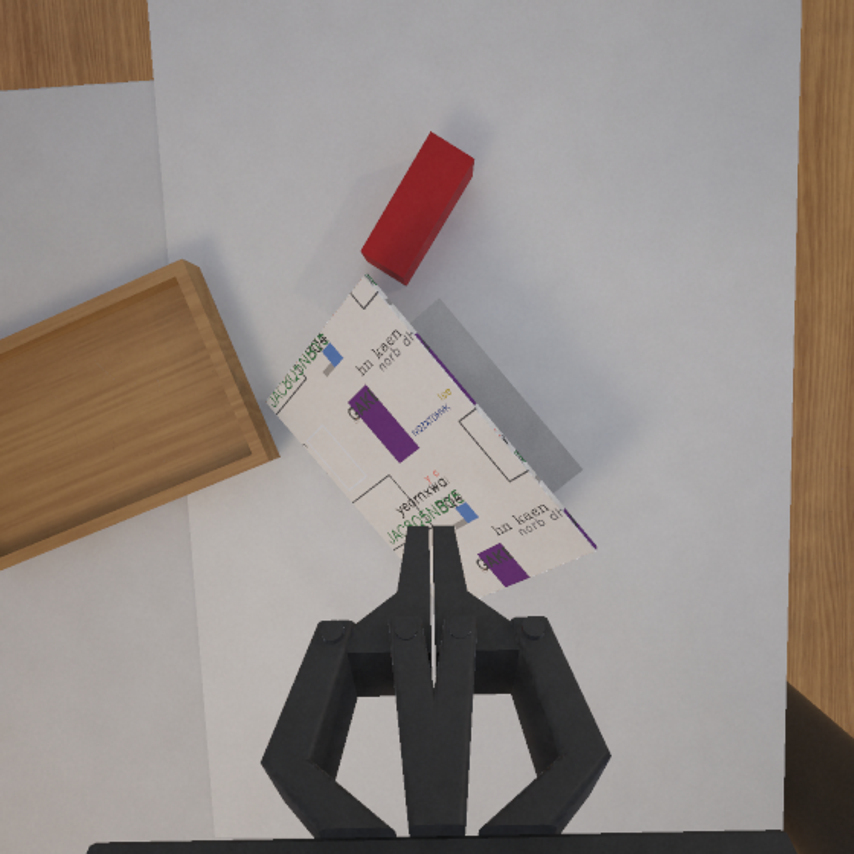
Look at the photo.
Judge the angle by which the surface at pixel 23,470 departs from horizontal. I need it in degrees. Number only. 0
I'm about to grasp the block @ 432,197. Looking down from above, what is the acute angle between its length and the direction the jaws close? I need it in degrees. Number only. 57
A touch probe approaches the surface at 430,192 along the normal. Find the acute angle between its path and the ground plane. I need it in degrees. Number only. 90
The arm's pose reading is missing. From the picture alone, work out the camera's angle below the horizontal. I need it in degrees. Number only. 85
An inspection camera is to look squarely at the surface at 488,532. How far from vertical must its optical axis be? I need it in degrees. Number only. 32
